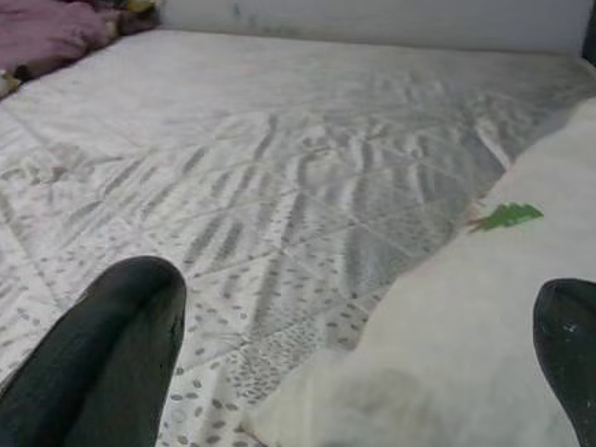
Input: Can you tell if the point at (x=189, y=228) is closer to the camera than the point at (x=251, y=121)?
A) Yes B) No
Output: A
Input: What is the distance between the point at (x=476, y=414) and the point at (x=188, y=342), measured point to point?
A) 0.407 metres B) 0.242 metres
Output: B
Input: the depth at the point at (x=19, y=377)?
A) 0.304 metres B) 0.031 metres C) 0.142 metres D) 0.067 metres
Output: D
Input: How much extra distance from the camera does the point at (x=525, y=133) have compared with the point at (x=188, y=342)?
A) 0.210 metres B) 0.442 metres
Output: B
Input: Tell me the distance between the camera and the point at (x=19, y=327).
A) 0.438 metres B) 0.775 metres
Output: A
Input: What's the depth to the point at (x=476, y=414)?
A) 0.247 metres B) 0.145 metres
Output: A
